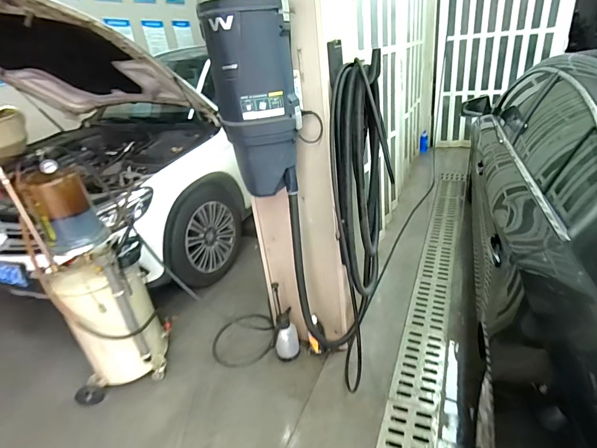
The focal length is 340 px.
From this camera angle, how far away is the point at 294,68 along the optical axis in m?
1.317

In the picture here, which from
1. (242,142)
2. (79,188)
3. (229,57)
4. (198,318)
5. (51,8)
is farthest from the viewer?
(198,318)

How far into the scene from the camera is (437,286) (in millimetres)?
2375

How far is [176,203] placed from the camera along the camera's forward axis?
2318mm

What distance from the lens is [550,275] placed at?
112.0cm

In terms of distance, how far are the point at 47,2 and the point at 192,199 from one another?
3.951 feet

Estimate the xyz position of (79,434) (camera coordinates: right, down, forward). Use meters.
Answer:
(-1.056, 1.023, 1.800)

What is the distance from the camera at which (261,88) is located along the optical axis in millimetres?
1154

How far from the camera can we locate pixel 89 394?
1.913 metres

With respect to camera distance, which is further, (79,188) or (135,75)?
(135,75)

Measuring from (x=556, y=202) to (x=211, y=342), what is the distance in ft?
6.544

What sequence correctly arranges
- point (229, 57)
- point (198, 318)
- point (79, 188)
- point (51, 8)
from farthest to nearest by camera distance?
point (198, 318)
point (51, 8)
point (79, 188)
point (229, 57)

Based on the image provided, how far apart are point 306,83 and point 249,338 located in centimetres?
149.7

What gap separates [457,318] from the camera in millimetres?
2088

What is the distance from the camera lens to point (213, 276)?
2762mm

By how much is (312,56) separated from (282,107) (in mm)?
268

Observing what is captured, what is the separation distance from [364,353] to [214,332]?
3.475 ft

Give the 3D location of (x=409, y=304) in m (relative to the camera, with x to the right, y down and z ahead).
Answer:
(0.777, 0.557, 2.321)

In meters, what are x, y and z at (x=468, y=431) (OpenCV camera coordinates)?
(0.798, 0.969, 1.539)

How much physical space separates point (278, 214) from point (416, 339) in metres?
1.112

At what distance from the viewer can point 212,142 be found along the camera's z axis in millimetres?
2551

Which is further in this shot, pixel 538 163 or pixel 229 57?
pixel 538 163

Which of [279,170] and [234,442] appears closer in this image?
[279,170]
